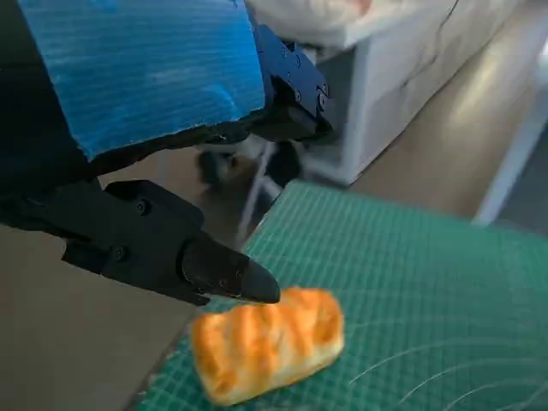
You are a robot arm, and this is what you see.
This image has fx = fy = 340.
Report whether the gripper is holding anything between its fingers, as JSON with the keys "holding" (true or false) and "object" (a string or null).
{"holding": false, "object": null}
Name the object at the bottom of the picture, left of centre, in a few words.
A golden-brown bread roll or pastry
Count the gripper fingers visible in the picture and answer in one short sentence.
There are two gripper fingers visible.
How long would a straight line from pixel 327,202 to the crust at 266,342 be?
My estimate is 9.2 in.
